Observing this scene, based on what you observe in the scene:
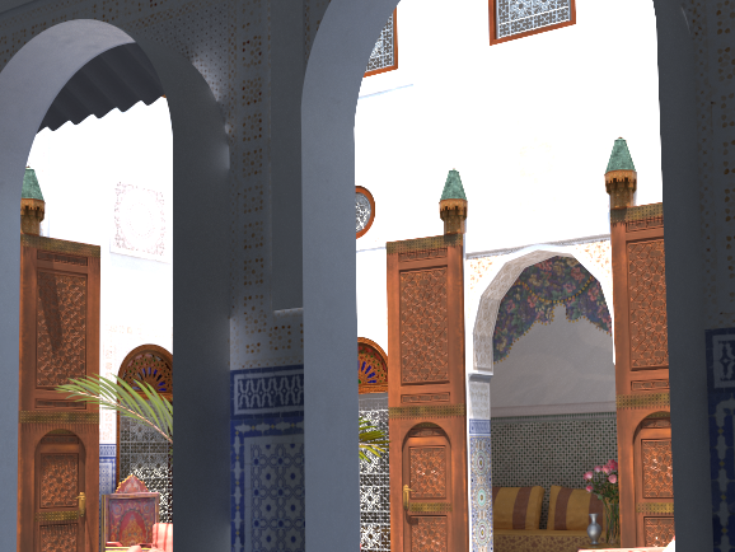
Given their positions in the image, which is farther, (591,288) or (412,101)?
(412,101)

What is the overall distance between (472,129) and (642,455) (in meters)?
2.49

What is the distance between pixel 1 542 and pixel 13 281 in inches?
22.9

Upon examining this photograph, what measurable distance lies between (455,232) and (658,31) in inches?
229

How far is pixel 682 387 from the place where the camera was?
1.52 m

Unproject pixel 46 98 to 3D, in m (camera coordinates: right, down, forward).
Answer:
(-0.71, -0.39, 2.60)

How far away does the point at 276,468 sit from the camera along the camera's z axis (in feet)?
6.83

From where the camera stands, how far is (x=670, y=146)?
157 cm

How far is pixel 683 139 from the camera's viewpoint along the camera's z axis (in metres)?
1.62

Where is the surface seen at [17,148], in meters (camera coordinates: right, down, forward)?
(-0.78, -0.28, 2.62)

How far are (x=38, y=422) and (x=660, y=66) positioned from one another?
632 centimetres

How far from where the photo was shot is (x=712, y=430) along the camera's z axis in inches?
62.5

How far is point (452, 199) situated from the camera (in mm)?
7392

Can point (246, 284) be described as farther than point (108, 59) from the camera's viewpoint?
No

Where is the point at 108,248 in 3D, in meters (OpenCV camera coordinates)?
(-1.79, -0.18, 8.00)

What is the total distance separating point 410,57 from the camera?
7.90 meters

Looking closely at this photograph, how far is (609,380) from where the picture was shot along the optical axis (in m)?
9.13

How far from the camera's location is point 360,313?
7.88 m

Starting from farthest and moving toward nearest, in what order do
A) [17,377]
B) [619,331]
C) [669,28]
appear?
1. [619,331]
2. [17,377]
3. [669,28]

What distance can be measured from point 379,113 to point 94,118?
6.47 feet

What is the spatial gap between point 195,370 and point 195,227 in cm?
27

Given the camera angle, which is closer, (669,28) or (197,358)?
(669,28)

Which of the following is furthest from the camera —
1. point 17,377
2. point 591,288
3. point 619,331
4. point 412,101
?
point 412,101
